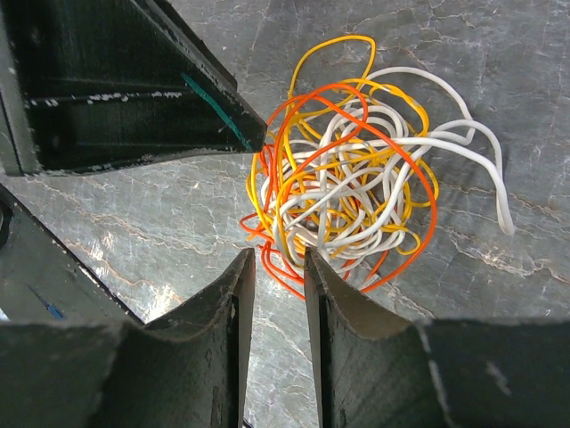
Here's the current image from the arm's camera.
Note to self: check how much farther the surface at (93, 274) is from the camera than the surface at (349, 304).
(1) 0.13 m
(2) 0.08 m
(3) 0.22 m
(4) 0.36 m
3
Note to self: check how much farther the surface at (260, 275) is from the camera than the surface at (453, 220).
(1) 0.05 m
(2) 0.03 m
1
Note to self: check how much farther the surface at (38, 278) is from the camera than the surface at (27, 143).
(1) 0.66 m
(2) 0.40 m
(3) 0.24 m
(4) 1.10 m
3
